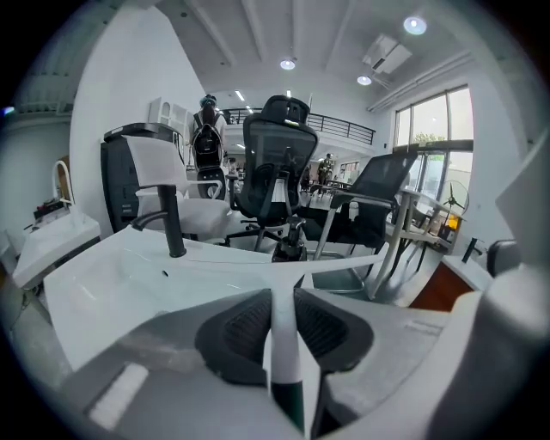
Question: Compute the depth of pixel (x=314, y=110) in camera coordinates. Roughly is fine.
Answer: The range from the camera to pixel (x=314, y=110) is 402 centimetres.

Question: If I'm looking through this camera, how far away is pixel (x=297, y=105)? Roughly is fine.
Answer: From where the picture was taken, pixel (x=297, y=105) is about 59 centimetres away.

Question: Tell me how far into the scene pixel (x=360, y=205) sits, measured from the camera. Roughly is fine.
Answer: The range from the camera to pixel (x=360, y=205) is 79 centimetres.

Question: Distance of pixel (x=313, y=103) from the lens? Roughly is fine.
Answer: Measured from the camera, pixel (x=313, y=103) is 391 centimetres away.

